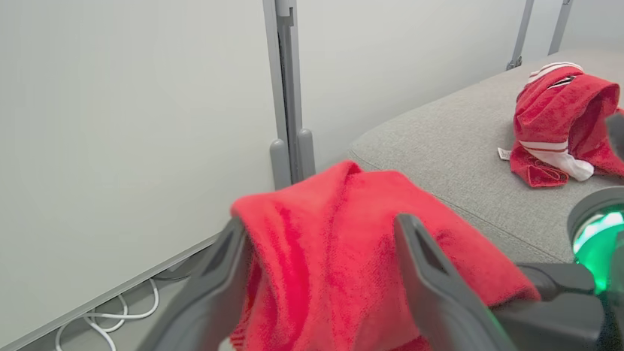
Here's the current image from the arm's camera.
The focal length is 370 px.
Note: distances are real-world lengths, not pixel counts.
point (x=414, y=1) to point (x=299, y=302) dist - 1027 millimetres
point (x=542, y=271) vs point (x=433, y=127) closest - point (x=542, y=271)
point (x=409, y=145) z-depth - 544 millimetres
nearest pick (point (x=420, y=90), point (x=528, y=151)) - point (x=528, y=151)
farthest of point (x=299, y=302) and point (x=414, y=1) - point (x=414, y=1)
